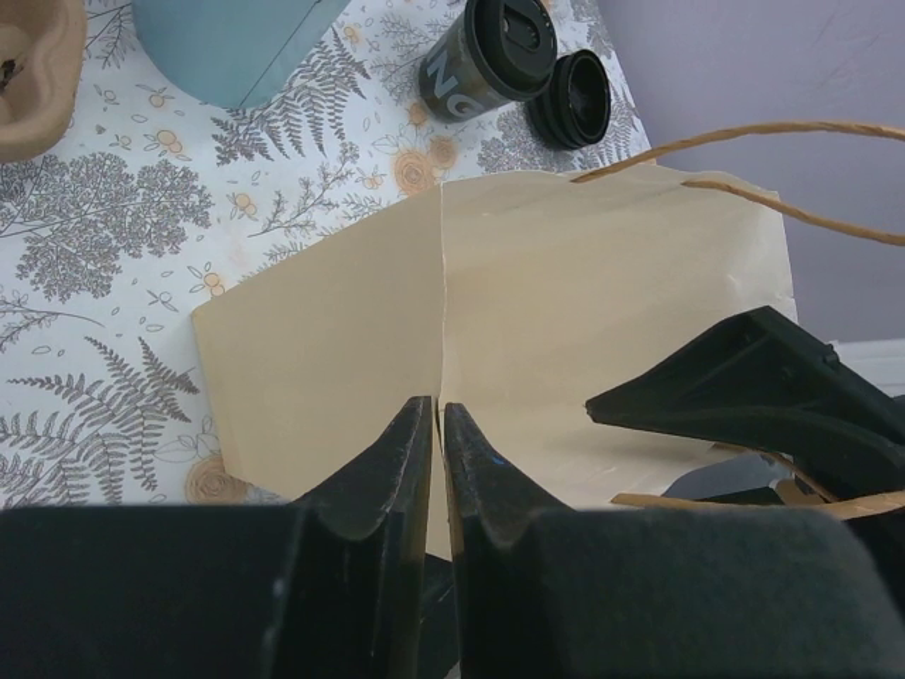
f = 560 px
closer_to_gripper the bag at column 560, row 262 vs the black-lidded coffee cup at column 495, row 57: The bag
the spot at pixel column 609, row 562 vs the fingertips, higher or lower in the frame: Lower
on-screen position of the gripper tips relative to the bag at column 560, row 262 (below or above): Below
